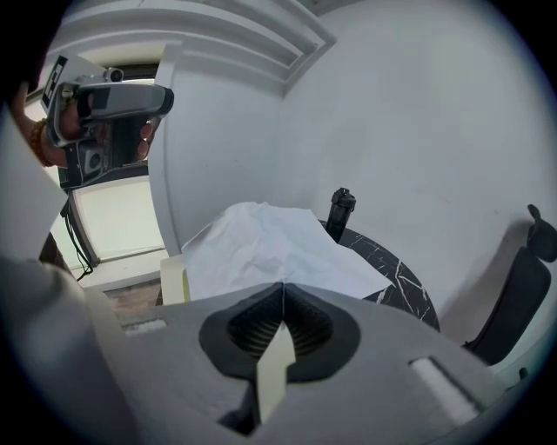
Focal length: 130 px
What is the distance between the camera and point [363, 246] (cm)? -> 50.8 centimeters.
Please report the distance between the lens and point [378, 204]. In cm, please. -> 57.3 centimeters.
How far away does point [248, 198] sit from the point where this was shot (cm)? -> 112.6 centimeters.
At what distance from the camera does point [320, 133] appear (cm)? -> 75.5 centimeters.
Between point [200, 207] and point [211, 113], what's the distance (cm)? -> 71.1 centimeters.
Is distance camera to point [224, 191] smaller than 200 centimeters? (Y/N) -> Y.
